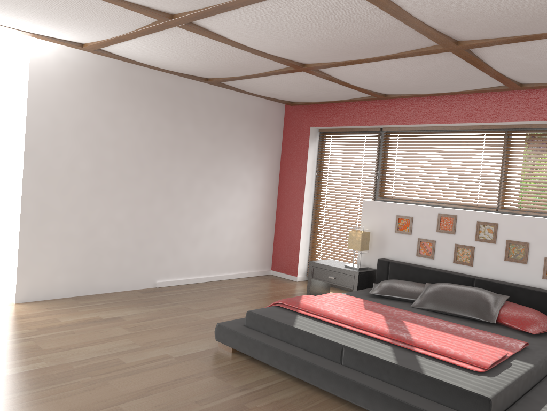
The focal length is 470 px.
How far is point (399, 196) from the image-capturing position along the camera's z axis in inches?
225

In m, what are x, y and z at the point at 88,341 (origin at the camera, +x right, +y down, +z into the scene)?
(-1.40, 1.03, 3.58)

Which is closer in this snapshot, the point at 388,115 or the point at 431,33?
the point at 431,33

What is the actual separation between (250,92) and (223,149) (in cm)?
81

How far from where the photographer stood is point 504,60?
3.51m

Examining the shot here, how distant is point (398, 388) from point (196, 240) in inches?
140

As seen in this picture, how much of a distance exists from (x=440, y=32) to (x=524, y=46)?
606 mm

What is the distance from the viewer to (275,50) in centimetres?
373

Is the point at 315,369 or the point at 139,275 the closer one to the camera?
the point at 315,369

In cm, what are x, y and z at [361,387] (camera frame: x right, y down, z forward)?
(52, 106, 276)

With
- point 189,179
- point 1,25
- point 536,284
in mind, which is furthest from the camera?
point 189,179

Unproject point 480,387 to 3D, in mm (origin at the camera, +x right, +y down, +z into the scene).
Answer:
(1114, 979, 2549)

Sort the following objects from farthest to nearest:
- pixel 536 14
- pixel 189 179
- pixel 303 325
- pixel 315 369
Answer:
pixel 189 179
pixel 303 325
pixel 315 369
pixel 536 14

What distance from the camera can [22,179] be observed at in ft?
14.2

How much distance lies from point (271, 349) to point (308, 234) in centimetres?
339

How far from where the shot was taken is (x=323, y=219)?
6431mm

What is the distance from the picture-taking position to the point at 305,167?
6.43 metres

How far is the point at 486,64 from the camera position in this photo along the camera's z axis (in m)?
3.68

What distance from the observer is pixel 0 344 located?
3371 mm

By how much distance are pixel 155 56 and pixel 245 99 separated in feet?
6.85

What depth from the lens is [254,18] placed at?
3.05m

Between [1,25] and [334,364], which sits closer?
[334,364]

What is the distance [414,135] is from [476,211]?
124 cm
